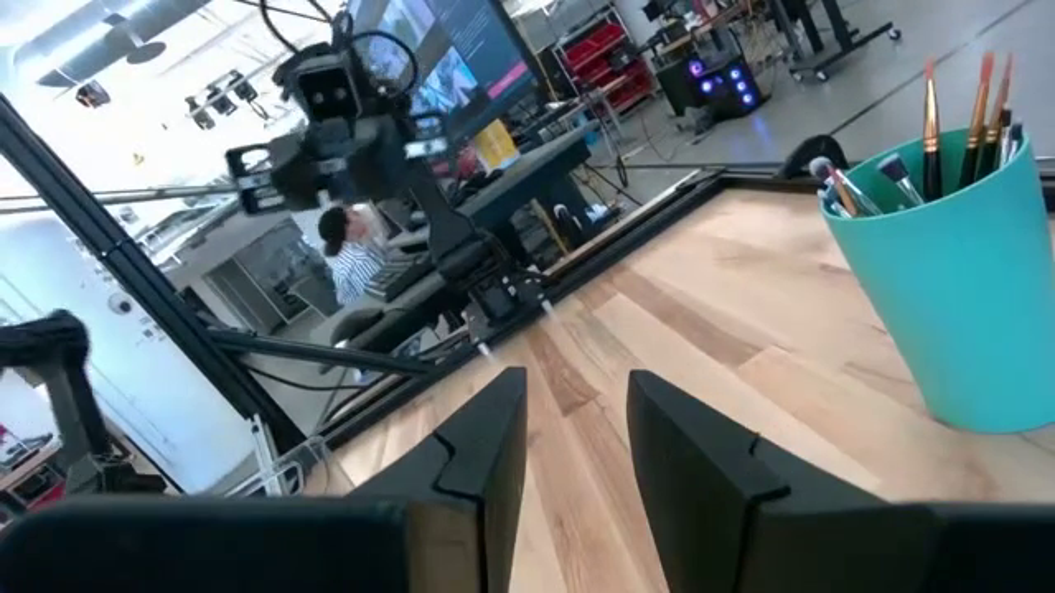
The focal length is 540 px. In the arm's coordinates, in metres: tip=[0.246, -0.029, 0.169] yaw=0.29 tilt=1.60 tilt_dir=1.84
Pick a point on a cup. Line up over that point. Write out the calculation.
Cup: pixel (955, 282)
Going straight down, the gripper lands: below the image
Offset right in the image ≈ 0.137 m
Offset up in the image ≈ 0.118 m
Image right, in the arm's axes = (cos(yaw), sin(yaw)) = (cos(0.29), sin(0.29)) = (0.958, 0.286)
Image up, in the arm's axes = (-sin(yaw), cos(yaw)) = (-0.286, 0.958)
Move = offset right * image right + offset up * image up = 0.137 * (0.958, 0.286) + 0.118 * (-0.286, 0.958) = (0.097, 0.152) m
Target = tip + move = (0.246, -0.029) + (0.097, 0.152) = (0.343, 0.123) m
Length of the move = sqrt(0.097^2 + 0.152^2) = 0.180 m
Lined up before moving (within 0.02 m)? 0.180 >= 0.02, so no
